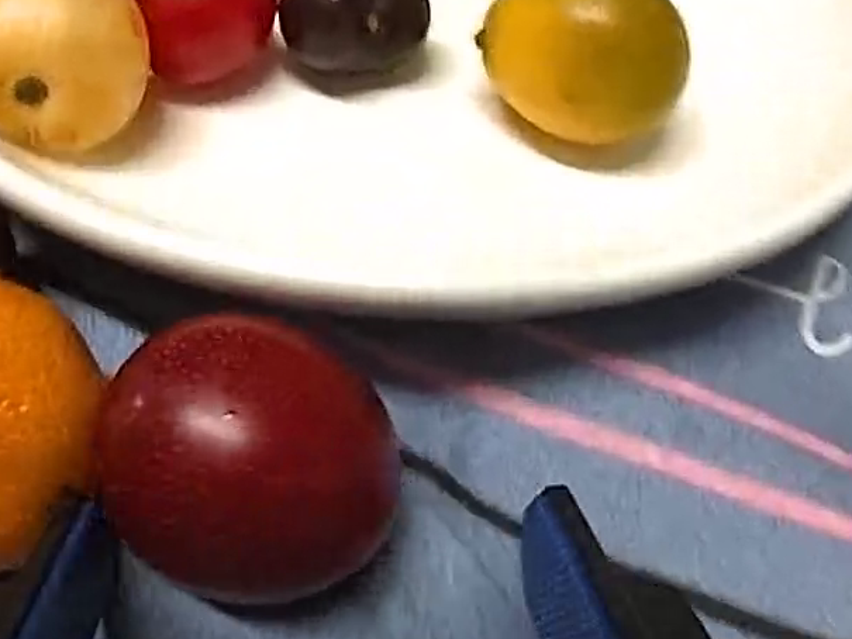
If a printed copy of the photo were rotated by 180 degrees twice, where would the dark red plum at pixel (248,456) be, left or right?
Answer:
left
Pushing the dark red plum at pixel (248,456) leftward: does that bring it nearer the image centre?
Answer:
no
